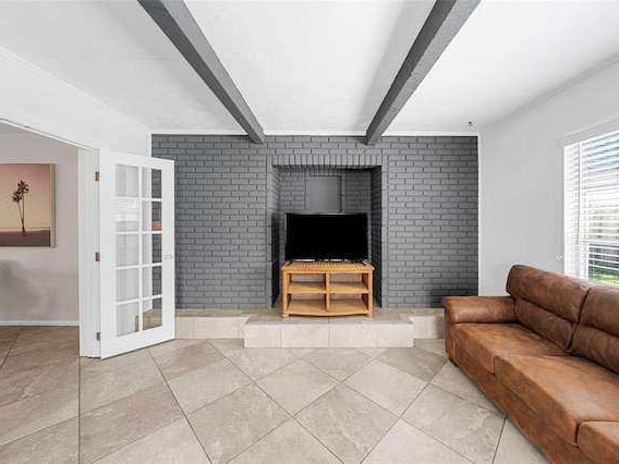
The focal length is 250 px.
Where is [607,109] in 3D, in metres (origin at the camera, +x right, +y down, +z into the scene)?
(2.29, -0.94, 1.77)

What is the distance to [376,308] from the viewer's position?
314 cm

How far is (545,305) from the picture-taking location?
1.91 metres

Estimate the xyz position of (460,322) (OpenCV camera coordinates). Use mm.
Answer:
(1413, 847, 2217)

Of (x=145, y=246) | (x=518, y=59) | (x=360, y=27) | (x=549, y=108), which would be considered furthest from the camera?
(x=145, y=246)

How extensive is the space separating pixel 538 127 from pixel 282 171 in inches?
118

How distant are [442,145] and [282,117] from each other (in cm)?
208

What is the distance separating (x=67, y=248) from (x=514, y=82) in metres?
5.39

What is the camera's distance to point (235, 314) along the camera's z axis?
304cm

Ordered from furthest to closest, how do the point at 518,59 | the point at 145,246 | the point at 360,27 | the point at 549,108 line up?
the point at 145,246 > the point at 549,108 > the point at 518,59 > the point at 360,27

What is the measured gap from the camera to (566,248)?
214 cm

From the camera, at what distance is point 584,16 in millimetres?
1349

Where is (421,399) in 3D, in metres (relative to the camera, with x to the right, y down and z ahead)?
(0.86, 1.28, 1.84)

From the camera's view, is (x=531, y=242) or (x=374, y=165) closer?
(x=531, y=242)

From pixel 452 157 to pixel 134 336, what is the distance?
4288mm

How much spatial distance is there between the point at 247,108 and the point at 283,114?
1.41 ft

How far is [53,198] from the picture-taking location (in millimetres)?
3381

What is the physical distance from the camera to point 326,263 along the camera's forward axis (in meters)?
3.16

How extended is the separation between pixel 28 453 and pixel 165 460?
2.74 feet

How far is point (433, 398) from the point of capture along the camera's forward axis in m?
1.84

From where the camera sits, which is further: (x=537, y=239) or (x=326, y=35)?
(x=537, y=239)

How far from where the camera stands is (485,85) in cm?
204
